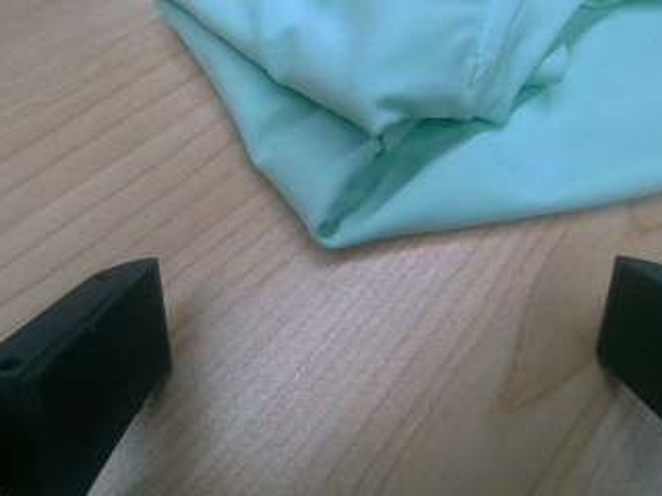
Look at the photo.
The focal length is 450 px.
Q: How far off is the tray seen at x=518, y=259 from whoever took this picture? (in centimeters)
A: I don't see any tray in this image.
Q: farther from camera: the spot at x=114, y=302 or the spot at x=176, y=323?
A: The farther one is the spot at x=176, y=323.
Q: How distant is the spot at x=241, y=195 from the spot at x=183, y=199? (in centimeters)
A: ~1.5 centimetres
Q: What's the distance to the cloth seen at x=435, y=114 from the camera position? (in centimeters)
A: It's 9.9 centimetres away.
